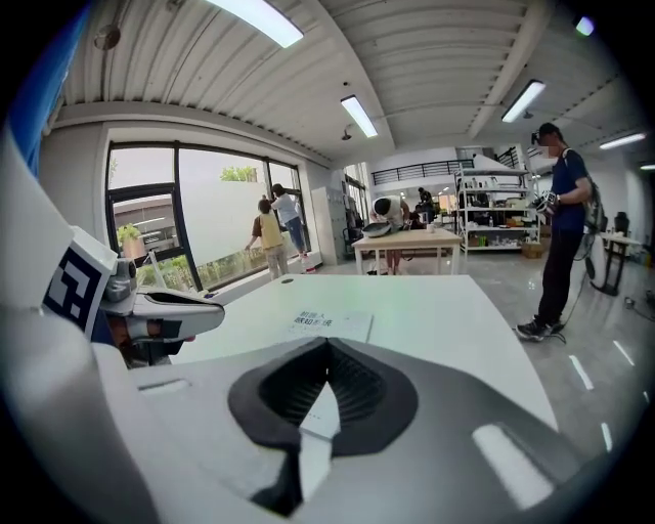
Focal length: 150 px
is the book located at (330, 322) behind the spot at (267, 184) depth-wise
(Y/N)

N

